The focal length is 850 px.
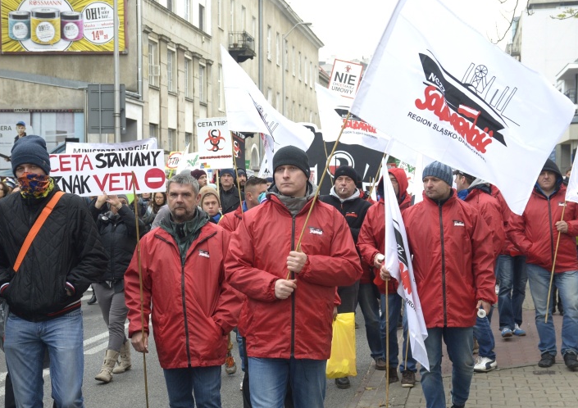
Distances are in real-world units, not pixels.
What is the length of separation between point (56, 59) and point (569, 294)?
92.0ft

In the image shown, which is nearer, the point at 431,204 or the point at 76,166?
the point at 431,204

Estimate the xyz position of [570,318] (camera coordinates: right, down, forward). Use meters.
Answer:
(2.66, 1.08, 8.06)

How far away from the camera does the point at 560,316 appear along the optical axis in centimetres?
1151

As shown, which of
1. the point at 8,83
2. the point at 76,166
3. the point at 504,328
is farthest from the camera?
the point at 8,83

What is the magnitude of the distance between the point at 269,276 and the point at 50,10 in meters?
30.1

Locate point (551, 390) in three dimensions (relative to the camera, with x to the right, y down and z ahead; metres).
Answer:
(2.23, 1.59, 7.26)

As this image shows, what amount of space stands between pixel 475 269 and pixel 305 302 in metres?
1.71

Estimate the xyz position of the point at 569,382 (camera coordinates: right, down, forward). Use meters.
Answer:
(2.48, 1.57, 7.53)

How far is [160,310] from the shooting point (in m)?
5.29

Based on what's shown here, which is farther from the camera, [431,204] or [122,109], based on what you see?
[122,109]

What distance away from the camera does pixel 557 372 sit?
797 centimetres

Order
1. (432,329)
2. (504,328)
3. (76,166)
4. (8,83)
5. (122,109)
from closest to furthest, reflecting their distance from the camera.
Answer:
(432,329), (76,166), (504,328), (122,109), (8,83)

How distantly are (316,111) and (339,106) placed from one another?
202 ft

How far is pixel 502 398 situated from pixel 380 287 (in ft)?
4.43

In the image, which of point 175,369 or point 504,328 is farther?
point 504,328

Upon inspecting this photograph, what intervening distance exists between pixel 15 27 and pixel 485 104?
30273 mm

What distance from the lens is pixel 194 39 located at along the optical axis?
3882 cm

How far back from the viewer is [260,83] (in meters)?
50.9

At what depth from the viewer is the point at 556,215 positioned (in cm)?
822

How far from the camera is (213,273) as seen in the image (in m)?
5.29

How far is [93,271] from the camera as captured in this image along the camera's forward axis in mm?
5174

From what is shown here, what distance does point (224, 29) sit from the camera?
4403 centimetres
